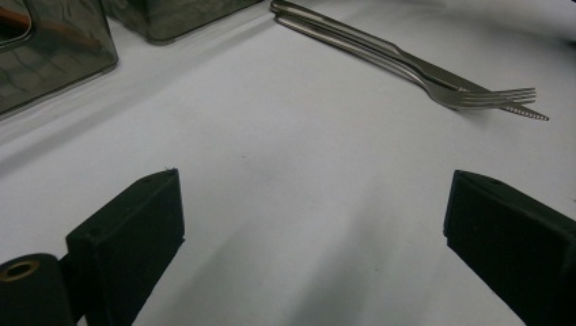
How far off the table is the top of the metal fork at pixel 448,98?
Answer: about 25 mm
